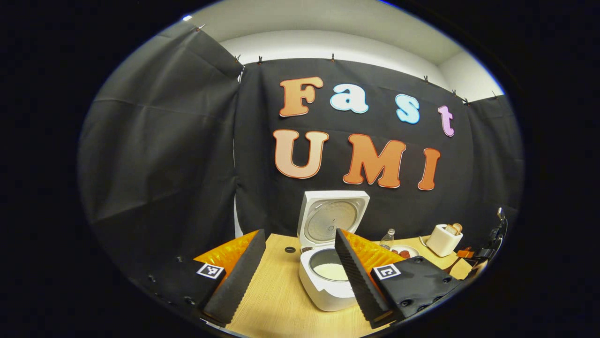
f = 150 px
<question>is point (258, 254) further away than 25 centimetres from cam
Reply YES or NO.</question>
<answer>NO</answer>
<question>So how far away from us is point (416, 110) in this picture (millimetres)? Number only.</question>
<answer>642</answer>
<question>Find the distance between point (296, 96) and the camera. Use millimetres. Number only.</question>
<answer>825</answer>
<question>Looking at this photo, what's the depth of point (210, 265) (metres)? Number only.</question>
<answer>0.063</answer>
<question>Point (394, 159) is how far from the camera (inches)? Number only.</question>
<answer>27.7</answer>
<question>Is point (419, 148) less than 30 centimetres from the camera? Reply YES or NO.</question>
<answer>NO</answer>
